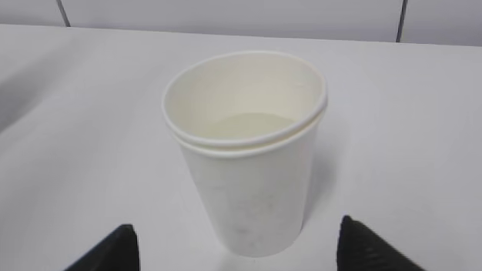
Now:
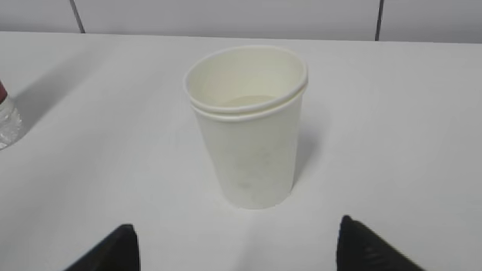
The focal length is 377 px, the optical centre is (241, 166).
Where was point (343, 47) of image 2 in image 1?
[360, 49]
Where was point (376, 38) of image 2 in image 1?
[398, 40]
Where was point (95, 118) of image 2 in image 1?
[71, 129]
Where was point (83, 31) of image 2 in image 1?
[68, 24]
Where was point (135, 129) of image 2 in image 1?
[116, 144]
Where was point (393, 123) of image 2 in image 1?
[424, 145]
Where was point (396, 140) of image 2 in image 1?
[429, 167]
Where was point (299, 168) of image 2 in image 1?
[310, 201]
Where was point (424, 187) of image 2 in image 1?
[469, 233]
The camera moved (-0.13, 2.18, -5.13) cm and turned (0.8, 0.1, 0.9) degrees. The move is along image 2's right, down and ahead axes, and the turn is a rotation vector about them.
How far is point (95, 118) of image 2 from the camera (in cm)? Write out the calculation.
In image 1: (71, 129)
Lens distortion: small
With the camera's turn undone = (71, 129) rotated by (-0.8, -0.1, -0.9) degrees = (70, 137)
Disparity in x = 70 - 95 = -25 px
Pixels from centre = 70 - 241 = -171 px
Depth = (focal length · move right - pixels from centre · move ahead) / disparity = (377 · (-0.13) - (-171) · (-5.13)) / (-25) = (-49.01 - 877.23) / (-25) = -926.24 / (-25) = 37.0 cm
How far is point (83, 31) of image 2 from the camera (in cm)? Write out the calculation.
In image 1: (68, 24)
Lens distortion: small
With the camera's turn undone = (68, 24) rotated by (-0.8, -0.1, -0.9) degrees = (66, 33)
Disparity in x = 66 - 83 = -17 px
Pixels from centre = 66 - 241 = -175 px
Depth = (focal length · move right - pixels from centre · move ahead) / disparity = (377 · (-0.13) - (-175) · (-5.13)) / (-17) = (-49.01 - 897.75) / (-17) = -946.76 / (-17) = 55.7 cm
